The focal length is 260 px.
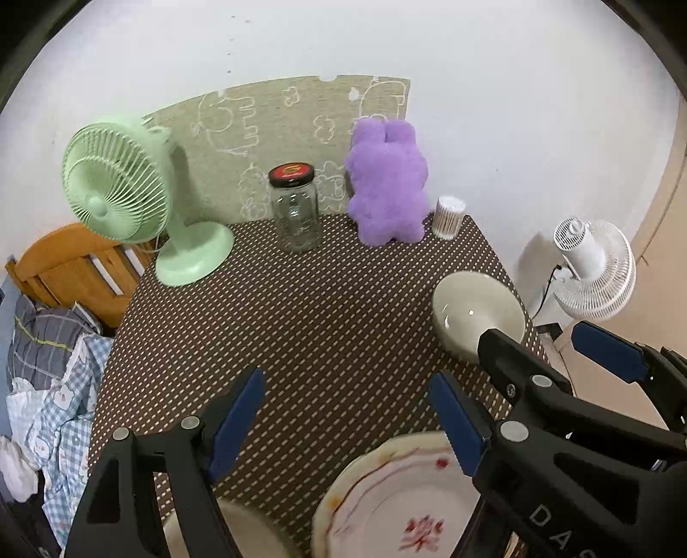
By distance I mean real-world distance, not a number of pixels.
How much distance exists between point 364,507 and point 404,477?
0.046 m

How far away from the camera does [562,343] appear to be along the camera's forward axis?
40.56 inches

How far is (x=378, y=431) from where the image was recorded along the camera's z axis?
26.3cm

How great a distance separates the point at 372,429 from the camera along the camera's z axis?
0.265 meters

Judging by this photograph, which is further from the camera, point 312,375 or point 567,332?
point 567,332

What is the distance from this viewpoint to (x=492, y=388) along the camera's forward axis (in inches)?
11.31

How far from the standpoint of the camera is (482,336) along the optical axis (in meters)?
0.103

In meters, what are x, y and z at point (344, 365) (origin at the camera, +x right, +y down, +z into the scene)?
(-0.002, 0.082, 0.314)

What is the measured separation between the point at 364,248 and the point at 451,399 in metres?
0.386

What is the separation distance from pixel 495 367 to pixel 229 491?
0.950 ft

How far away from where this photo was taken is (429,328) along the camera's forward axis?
1.142ft

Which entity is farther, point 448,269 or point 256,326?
point 448,269

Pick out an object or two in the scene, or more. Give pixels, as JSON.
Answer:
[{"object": "pale bowl", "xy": [241, 532]}]

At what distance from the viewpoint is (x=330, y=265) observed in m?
0.424

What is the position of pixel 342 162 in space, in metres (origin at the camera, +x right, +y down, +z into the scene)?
(-0.007, -0.253, 0.446)

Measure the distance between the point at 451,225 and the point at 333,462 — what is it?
42.2cm

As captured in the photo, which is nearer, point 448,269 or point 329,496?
point 329,496

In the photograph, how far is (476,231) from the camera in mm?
494
